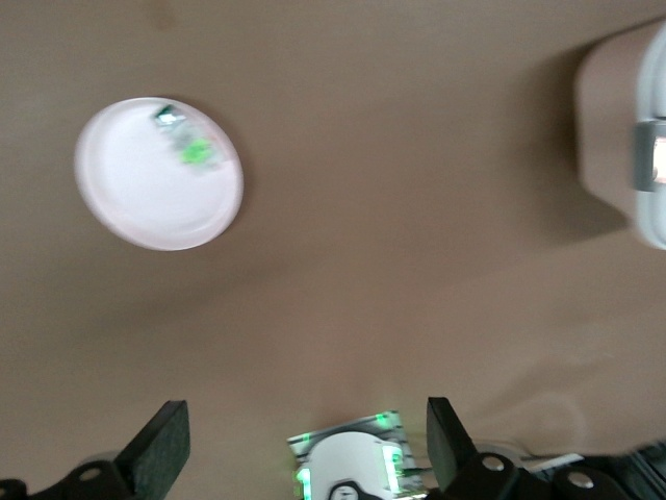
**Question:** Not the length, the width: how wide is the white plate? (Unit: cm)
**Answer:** approximately 20.3 centimeters

